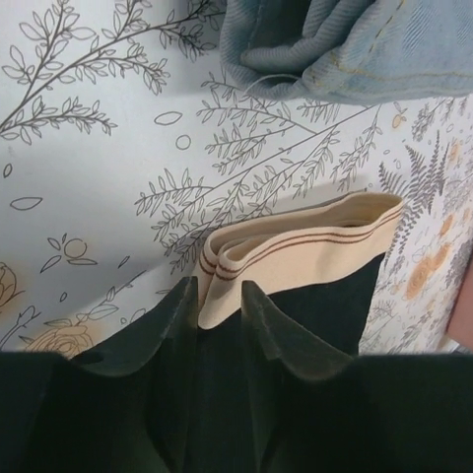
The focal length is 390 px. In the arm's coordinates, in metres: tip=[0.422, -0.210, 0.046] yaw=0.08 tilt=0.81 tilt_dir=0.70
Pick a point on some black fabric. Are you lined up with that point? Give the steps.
Black fabric: at (331, 309)
Going straight down, the gripper lands at: (197, 273)
Error right in the image: about 0.103 m
Error up in the image: about -0.064 m
Image right, in the arm's axes = (cos(yaw), sin(yaw)) = (cos(0.08), sin(0.08)) = (0.997, 0.080)
Image up, in the arm's axes = (-sin(yaw), cos(yaw)) = (-0.080, 0.997)
Move = error right * image right + error up * image up = 0.103 * (0.997, 0.080) + (-0.064) * (-0.080, 0.997) = (0.108, -0.056) m
Target = tip + move = (0.422, -0.210) + (0.108, -0.056) = (0.530, -0.266) m
Length of the move = sqrt(0.108^2 + (-0.056)^2) = 0.122 m
Lined up (within 0.02 m)? 0.122 >= 0.02, so no
